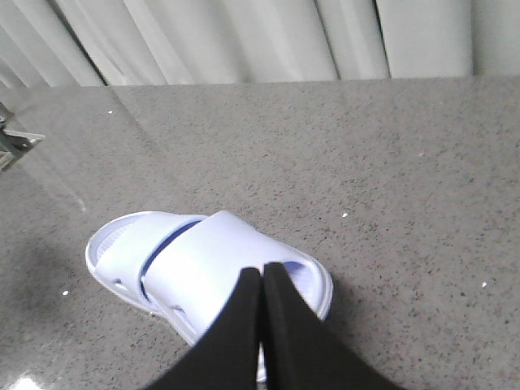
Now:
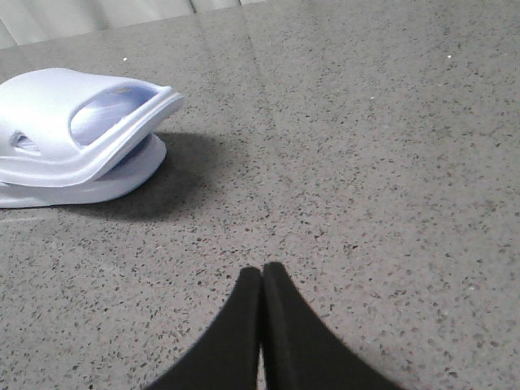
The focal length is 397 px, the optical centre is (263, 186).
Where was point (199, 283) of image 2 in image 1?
out of view
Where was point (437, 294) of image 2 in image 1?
out of view
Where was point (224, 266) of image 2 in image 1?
out of view
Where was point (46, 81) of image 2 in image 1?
[205, 252]
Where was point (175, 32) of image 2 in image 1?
[317, 106]
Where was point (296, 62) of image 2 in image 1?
[454, 196]
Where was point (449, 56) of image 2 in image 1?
out of view
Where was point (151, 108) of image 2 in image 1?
hidden
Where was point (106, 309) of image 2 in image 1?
out of view
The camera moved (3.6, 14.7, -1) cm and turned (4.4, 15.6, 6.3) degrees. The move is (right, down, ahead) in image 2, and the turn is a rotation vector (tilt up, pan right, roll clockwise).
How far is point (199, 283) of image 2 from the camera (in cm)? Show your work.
Match in image 1: out of view, so can't triangulate
Depth by eye ≈ 23.0 cm
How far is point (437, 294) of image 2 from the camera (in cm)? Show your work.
Match in image 1: out of view, so can't triangulate
Depth by eye ≈ 18.7 cm
